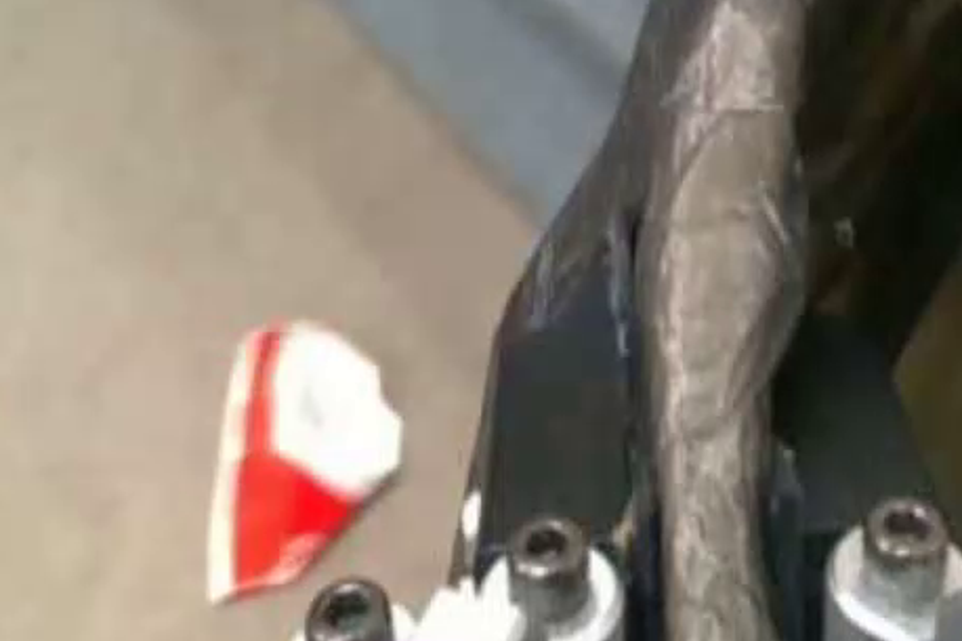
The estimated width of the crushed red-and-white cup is 10.7 cm.
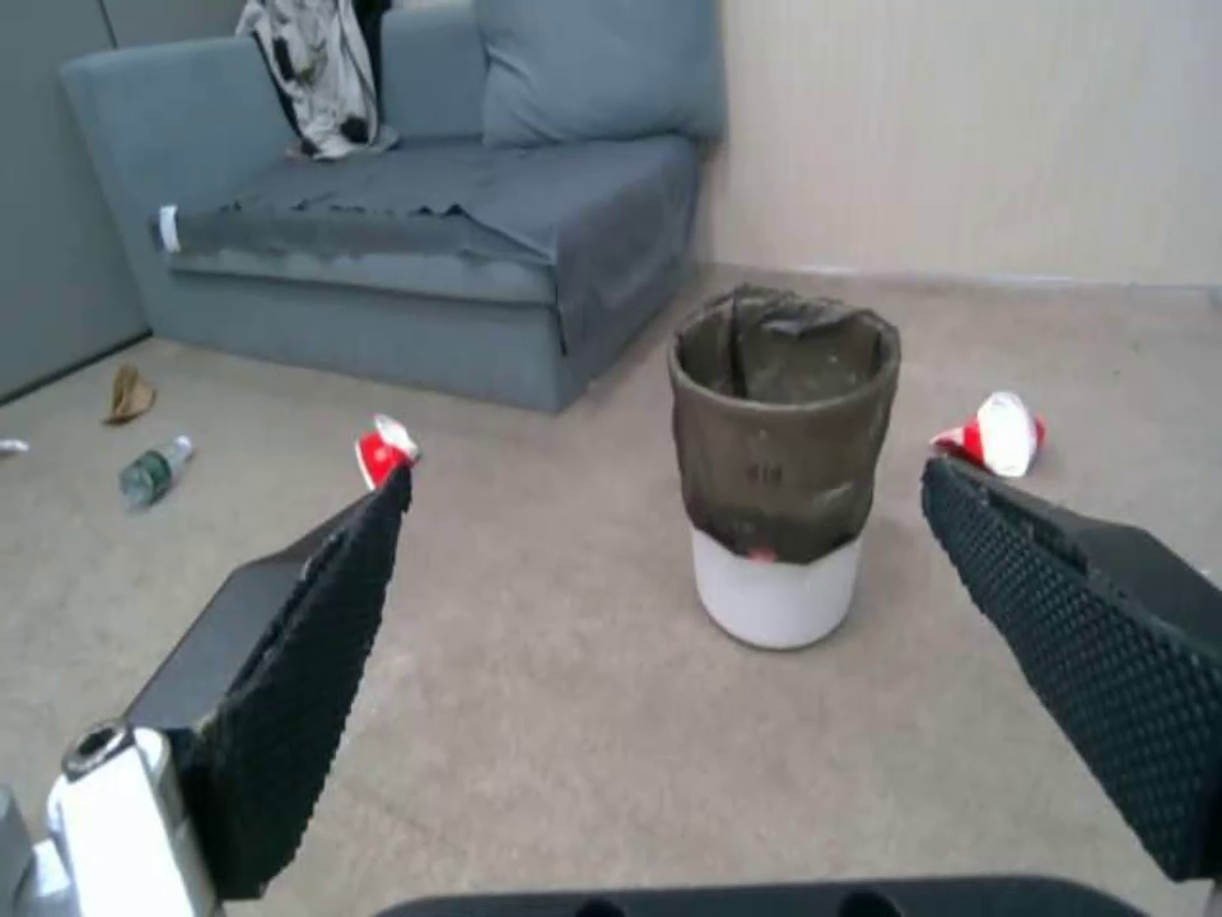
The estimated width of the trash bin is 21.6 cm.
